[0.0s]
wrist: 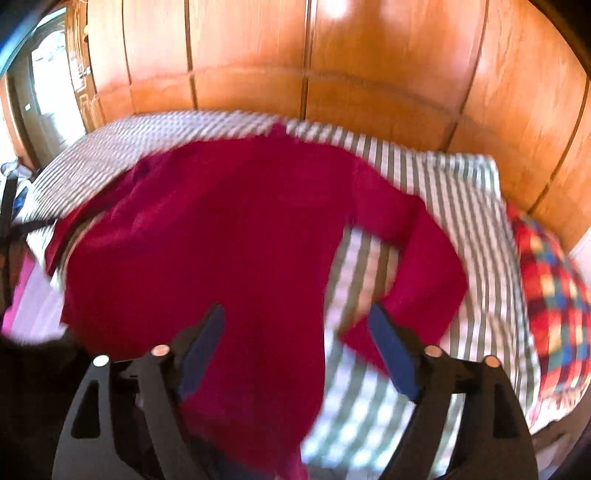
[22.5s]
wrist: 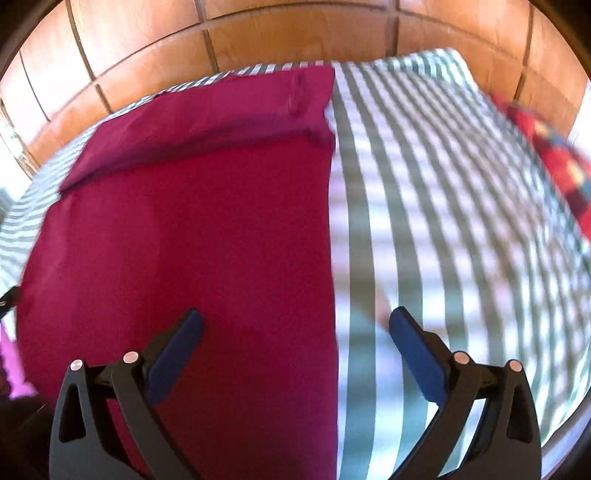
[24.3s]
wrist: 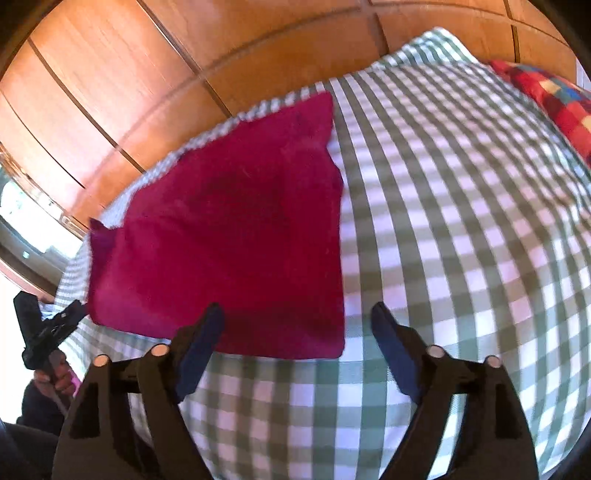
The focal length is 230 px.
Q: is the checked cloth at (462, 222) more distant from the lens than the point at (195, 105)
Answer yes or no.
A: no
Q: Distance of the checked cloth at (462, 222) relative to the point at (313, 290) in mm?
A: 120 millimetres
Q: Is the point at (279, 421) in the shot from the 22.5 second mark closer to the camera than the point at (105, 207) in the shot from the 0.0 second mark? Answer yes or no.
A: yes
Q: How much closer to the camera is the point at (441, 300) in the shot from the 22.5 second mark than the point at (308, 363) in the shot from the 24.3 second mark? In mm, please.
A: 22 millimetres
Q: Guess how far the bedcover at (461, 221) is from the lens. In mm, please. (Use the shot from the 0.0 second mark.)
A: 327 millimetres
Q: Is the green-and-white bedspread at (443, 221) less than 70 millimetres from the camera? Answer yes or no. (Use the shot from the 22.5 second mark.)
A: no
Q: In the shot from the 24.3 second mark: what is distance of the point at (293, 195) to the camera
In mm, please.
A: 190 millimetres
